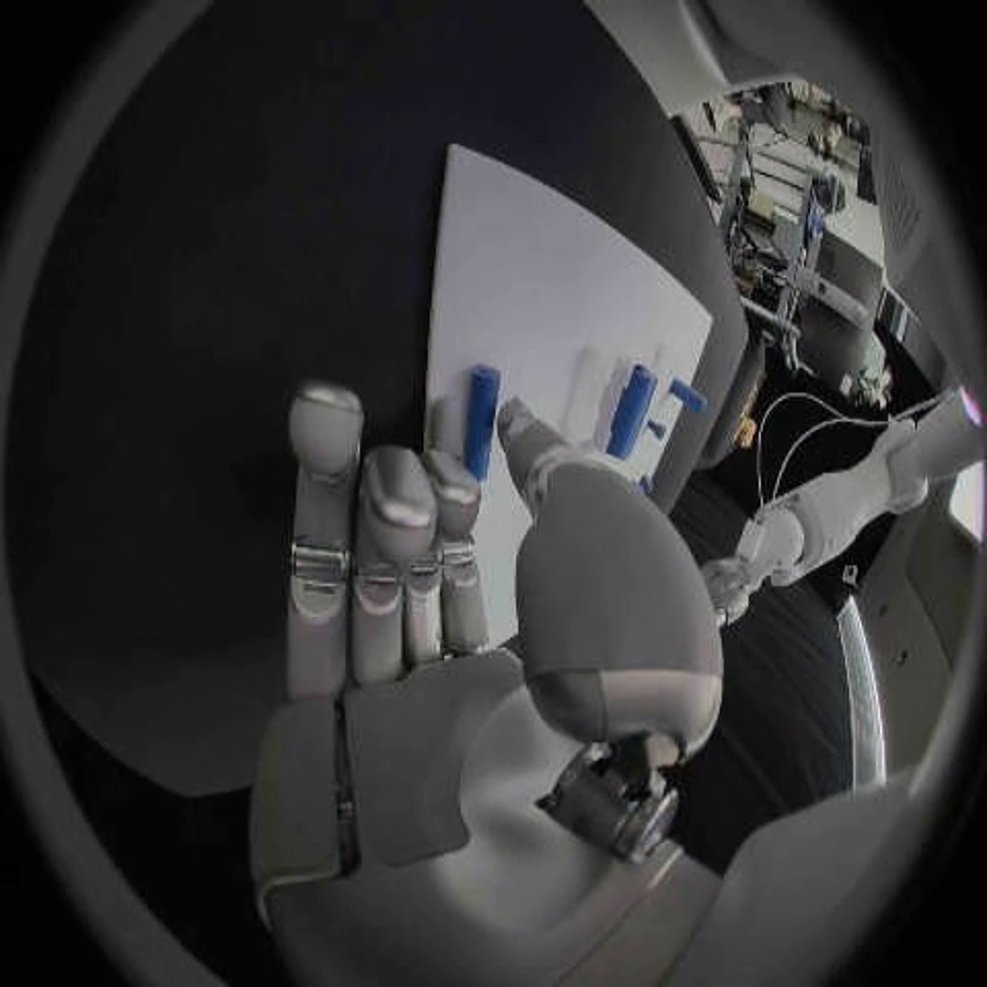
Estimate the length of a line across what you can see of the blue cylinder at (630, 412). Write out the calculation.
Actual size ≈ 6.3 cm
Edge pixels: (614, 456), (647, 371)
Apparent size = sqrt((647 - 614)^2 + (456 - 371)^2) = 91 px
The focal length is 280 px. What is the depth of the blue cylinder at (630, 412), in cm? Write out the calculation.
Depth = focal length * actual size / apparent size = 280 * 6.3 / 91 = 19.4 cm
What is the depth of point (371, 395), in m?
0.120
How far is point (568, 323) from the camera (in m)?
0.158
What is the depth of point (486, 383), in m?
0.128
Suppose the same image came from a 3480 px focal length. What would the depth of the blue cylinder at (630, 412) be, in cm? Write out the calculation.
Depth = focal length * actual size / apparent size = 3480 * 6.3 / 91 = 240.9 cm
